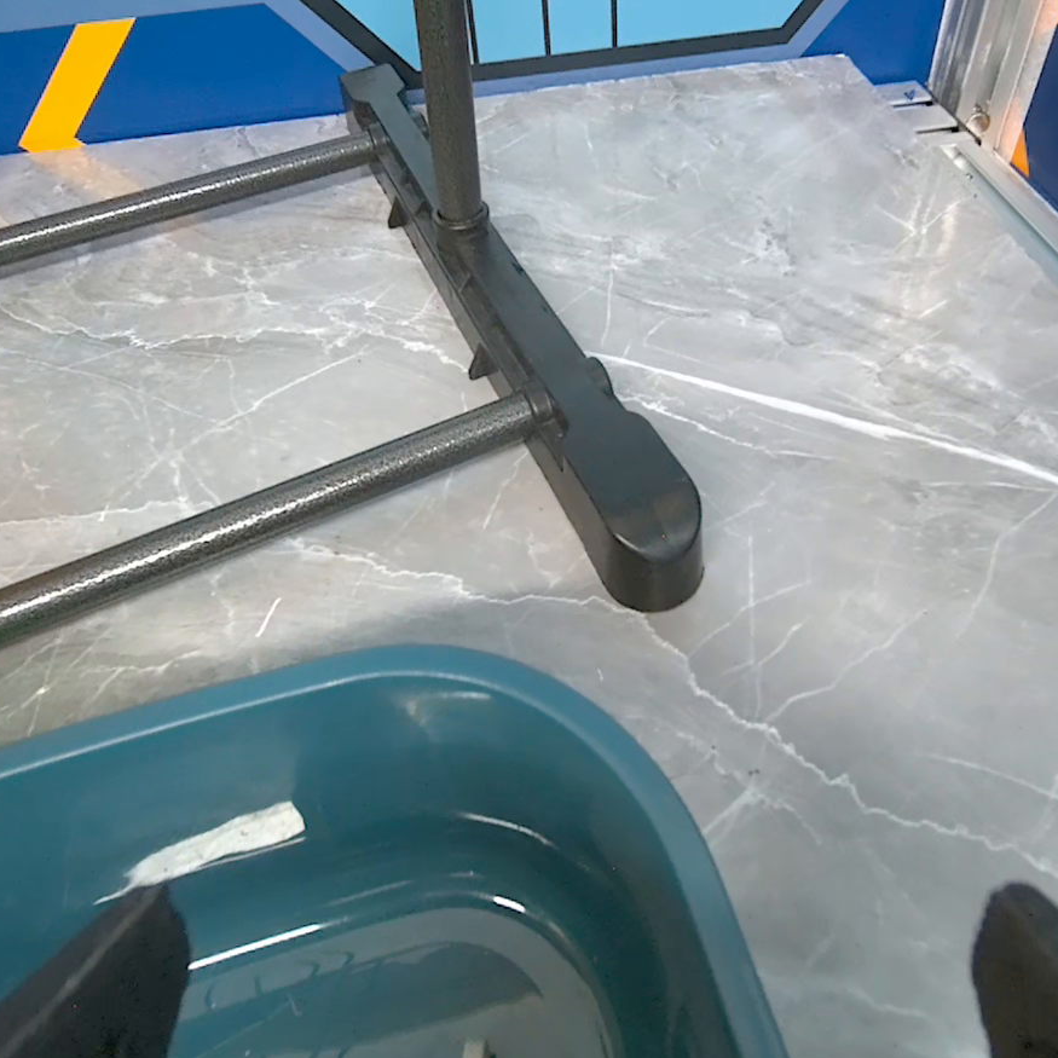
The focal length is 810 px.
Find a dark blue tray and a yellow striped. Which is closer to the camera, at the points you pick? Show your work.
Dark blue tray: pixel (486, 894), depth ≈ 16.3 cm
Yellow striped: pixel (91, 47), depth ≈ 39.1 cm
Comparison: 16.3 < 39.1
Closer to the camera: dark blue tray
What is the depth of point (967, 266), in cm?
31.5
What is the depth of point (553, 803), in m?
0.140
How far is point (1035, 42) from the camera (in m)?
0.417
